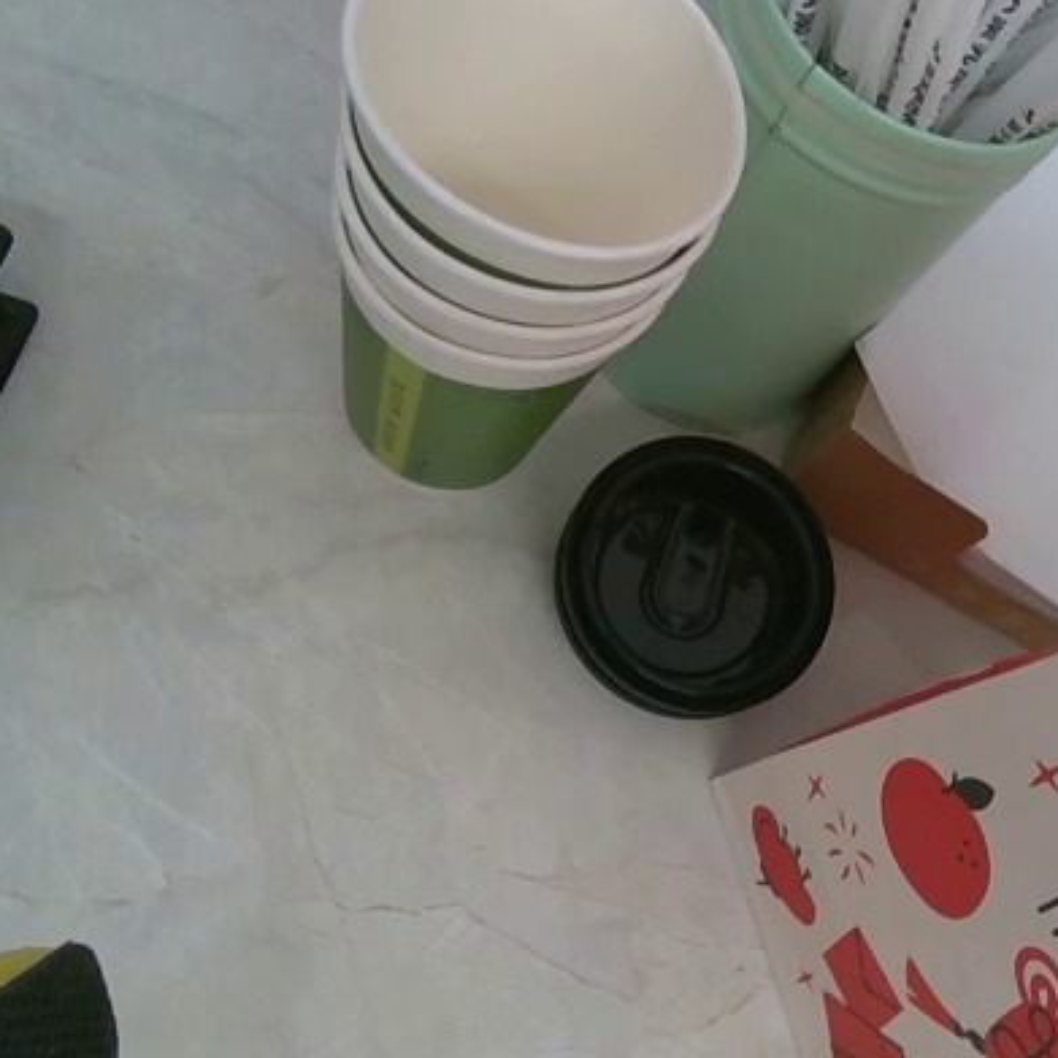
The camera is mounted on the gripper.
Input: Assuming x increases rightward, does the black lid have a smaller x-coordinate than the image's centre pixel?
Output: no
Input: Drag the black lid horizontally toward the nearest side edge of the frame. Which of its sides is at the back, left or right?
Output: left
